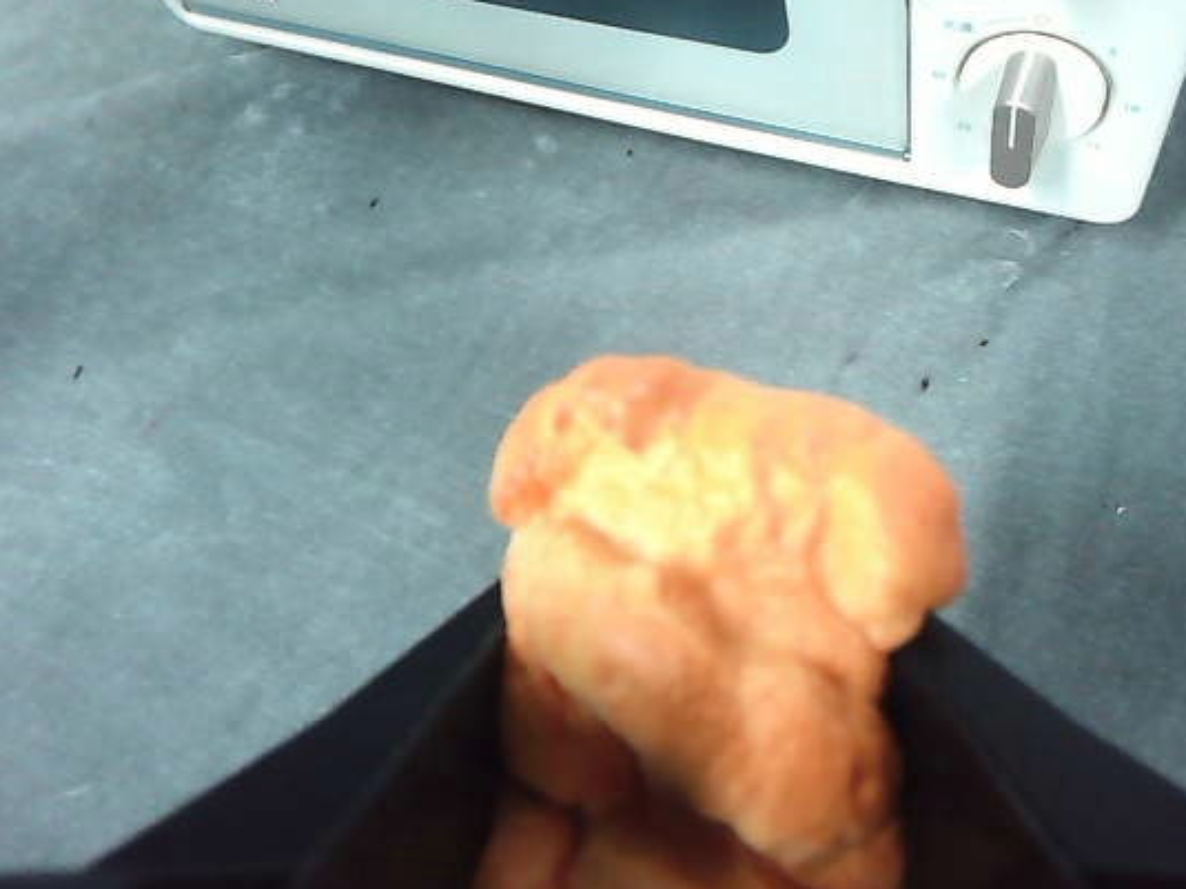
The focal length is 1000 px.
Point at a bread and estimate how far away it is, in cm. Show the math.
Location: (730, 542)
Opposite edges: (508, 626), (912, 632)
Span in the image = √((912 - 508)² + (632 - 626)²) = 404 px
Real span ≈ 4.1 cm
Depth = focal length · real span / span in the image = 1000 · 4.1 / 404 = 10.1 cm
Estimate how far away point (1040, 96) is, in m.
0.235
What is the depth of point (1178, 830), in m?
0.070
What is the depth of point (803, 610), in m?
0.097
